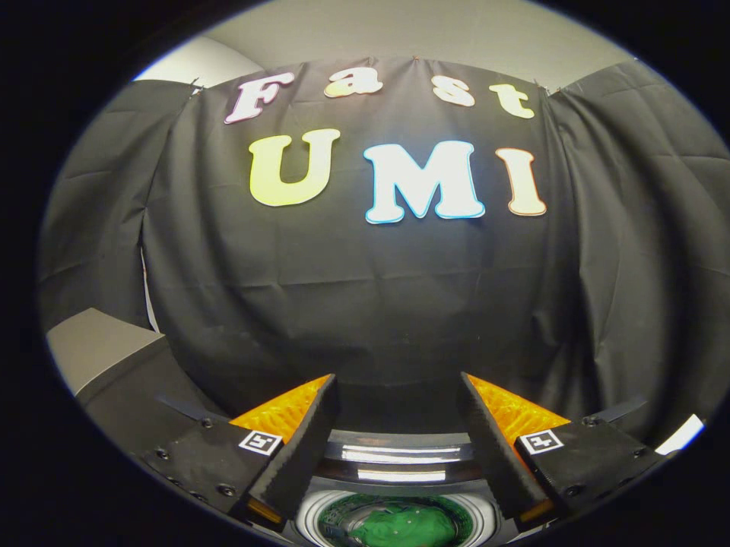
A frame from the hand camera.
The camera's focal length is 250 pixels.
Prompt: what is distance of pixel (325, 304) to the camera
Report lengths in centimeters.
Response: 73.0 centimeters or so.

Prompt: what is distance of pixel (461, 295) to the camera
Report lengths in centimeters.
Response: 70.0 centimeters or so.

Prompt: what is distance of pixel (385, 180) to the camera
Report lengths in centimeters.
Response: 69.8 centimeters or so.

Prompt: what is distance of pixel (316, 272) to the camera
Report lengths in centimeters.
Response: 72.9 centimeters or so.

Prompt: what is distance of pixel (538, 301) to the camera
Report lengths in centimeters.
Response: 71.2 centimeters or so.

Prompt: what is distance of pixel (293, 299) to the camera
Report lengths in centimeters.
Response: 73.9 centimeters or so.

